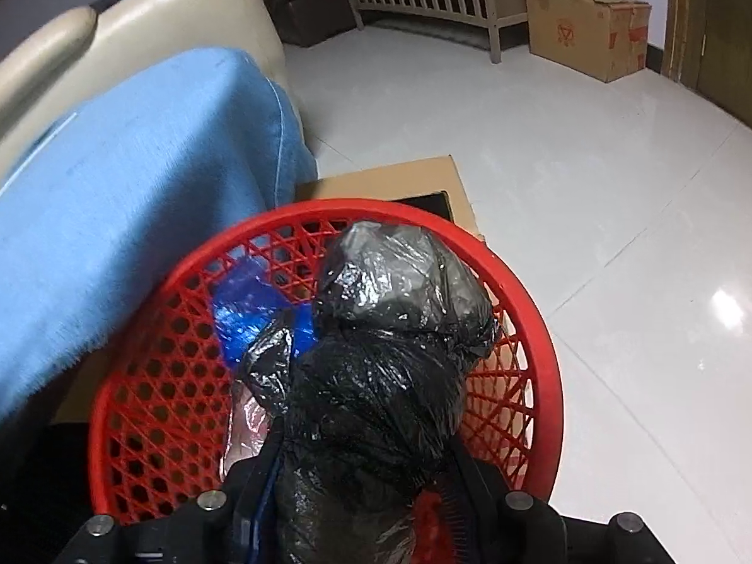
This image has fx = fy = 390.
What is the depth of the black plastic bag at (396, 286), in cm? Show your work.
Real size ≈ 5.2 cm
Edges: (322, 267), (491, 312)
Size in the image = sqrt((491 - 322)^2 + (312 - 267)^2) = 175 px
Distance = focal length * real size / size in the image = 390 * 5.2 / 175 = 11.6 cm
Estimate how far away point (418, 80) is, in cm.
143.5
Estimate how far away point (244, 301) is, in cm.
22.1
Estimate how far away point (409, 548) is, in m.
0.092
